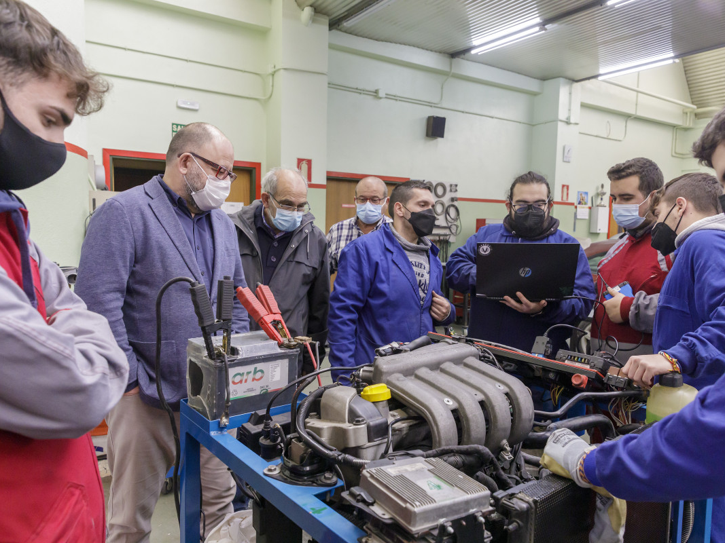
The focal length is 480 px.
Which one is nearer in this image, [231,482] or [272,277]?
[231,482]

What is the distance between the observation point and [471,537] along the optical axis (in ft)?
2.17

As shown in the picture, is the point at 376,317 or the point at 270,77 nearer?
the point at 376,317

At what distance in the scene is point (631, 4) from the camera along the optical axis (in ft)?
15.3

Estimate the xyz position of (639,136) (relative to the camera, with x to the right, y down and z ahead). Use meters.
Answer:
(4.72, -2.30, 8.02)

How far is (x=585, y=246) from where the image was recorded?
244 inches

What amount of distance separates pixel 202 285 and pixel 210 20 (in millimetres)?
4357

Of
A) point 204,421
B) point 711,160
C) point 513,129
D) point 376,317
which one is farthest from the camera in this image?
point 513,129

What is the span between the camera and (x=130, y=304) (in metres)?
1.46

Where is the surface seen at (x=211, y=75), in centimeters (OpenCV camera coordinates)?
(-144, -188, 460)

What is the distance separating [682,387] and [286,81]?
439cm

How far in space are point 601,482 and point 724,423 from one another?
22 cm

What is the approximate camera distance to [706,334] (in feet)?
3.93

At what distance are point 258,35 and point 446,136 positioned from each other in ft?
8.77

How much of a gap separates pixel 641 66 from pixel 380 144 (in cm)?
371

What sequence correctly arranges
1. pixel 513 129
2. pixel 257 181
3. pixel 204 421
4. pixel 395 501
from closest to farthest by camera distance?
pixel 395 501 < pixel 204 421 < pixel 257 181 < pixel 513 129

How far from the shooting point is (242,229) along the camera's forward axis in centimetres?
224

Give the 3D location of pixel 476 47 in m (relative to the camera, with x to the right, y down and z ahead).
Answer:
(1.38, -2.71, 5.72)

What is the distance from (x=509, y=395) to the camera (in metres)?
1.02

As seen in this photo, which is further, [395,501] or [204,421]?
[204,421]

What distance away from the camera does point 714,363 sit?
1185 mm

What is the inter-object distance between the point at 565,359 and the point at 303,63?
4225 mm

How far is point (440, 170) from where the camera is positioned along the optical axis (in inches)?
248
